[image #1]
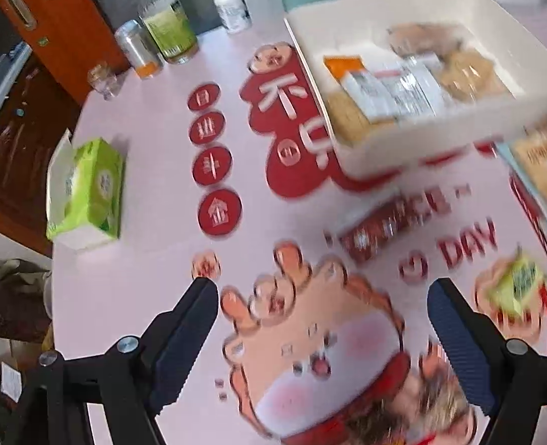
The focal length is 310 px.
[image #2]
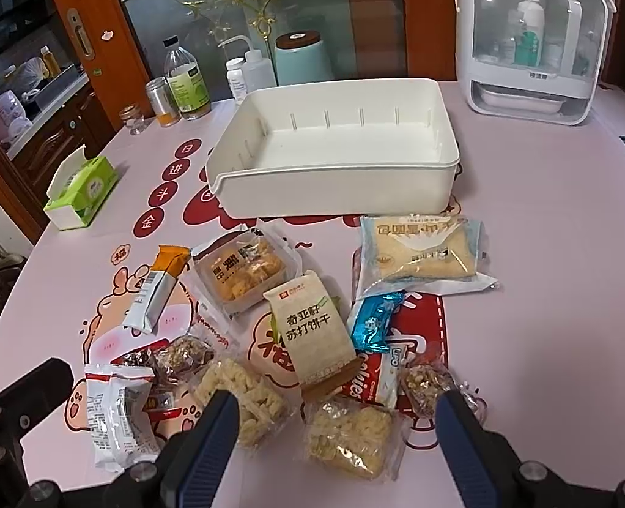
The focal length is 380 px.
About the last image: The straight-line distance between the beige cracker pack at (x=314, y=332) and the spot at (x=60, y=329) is 38.7 cm.
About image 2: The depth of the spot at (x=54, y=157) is 135.3 cm.
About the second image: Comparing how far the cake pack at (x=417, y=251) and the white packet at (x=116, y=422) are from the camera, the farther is the cake pack.
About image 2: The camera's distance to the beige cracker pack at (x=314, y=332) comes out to 34.2 cm.
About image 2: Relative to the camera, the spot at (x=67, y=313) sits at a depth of 46.6 cm.
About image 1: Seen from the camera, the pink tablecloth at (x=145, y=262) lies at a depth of 35.3 cm.
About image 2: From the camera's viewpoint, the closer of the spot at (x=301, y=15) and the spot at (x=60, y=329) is the spot at (x=60, y=329).
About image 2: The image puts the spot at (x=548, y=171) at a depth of 48.1 cm.
